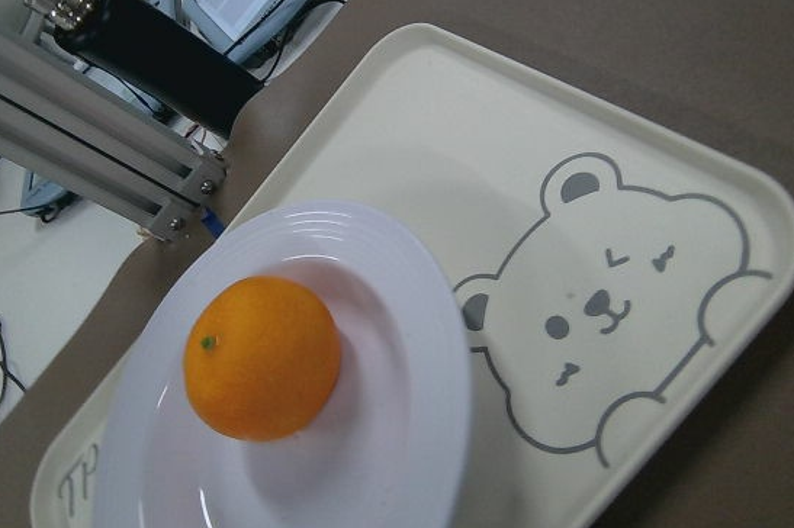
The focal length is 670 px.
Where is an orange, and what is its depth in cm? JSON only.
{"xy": [262, 360], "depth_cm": 27.4}
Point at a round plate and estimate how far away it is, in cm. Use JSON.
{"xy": [373, 470], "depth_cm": 28.1}
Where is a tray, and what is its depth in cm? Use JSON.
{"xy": [616, 258], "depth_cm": 26.6}
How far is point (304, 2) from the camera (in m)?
0.64
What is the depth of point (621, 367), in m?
0.25
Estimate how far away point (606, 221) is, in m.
0.28
